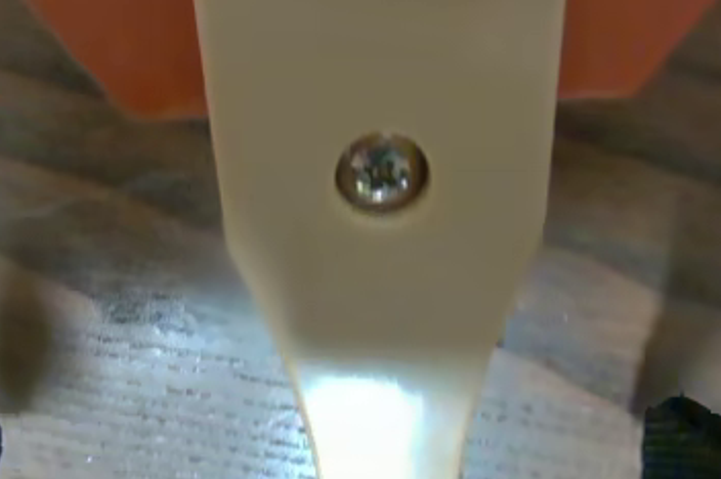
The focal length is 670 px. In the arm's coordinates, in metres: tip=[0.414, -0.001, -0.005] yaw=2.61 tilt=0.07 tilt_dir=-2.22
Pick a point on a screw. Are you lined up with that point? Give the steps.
Screw: pixel (379, 172)
Where the gripper would land: (315, 430)
Error right in the picture ≈ 0.007 m
Error up in the picture ≈ 0.044 m
Picture right, in the arm's axes = (cos(yaw), sin(yaw)) = (cos(2.61), sin(2.61)) = (-0.862, 0.507)
Picture up, in the arm's axes = (-sin(yaw), cos(yaw)) = (-0.507, -0.862)
Move = error right × picture right + error up × picture up = 0.007 × (-0.862, 0.507) + 0.044 × (-0.507, -0.862) = (-0.028, -0.034) m
New position = tip + move = (0.414, -0.001) + (-0.028, -0.034) = (0.386, -0.035) m
Length of the move = √((-0.028)² + (-0.034)²) = 0.044 m
Lined up (within 0.02 m)? 0.044 ≥ 0.02, so no
